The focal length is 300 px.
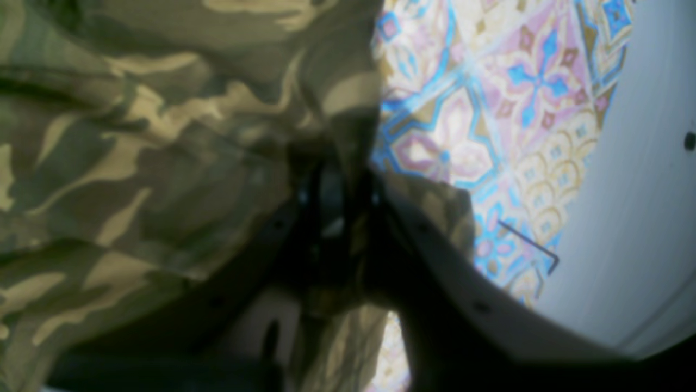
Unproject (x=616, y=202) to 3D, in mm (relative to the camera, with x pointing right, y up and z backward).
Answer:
(267, -6, -294)

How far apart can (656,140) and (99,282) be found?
45.4 cm

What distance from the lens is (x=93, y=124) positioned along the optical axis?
0.121 meters

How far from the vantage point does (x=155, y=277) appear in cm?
13.7

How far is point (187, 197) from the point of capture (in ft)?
0.445

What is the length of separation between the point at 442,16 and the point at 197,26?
0.457 ft

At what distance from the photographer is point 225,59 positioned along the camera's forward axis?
0.435 ft

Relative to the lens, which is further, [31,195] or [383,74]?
[383,74]

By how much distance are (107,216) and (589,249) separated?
38.8cm

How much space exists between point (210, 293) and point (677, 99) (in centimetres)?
43.3

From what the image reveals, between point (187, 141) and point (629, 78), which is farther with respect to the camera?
point (629, 78)

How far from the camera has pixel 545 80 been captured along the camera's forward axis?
22.2 cm

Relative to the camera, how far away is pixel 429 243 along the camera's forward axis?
0.252 feet

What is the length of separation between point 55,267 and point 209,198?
68mm

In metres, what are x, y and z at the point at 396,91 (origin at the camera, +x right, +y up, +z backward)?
(0.030, 0.065, -0.186)

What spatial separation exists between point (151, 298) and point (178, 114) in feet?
0.277

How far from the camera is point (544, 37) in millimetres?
211

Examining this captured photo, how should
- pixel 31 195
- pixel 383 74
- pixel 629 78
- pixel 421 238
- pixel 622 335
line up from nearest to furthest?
pixel 421 238, pixel 31 195, pixel 383 74, pixel 629 78, pixel 622 335

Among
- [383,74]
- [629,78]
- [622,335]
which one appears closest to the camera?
[383,74]

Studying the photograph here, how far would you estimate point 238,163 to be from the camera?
141mm

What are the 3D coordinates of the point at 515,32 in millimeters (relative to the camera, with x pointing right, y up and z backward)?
(114, 112, -202)

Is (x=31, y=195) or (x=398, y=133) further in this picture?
(x=398, y=133)

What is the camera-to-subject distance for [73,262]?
12.7 cm
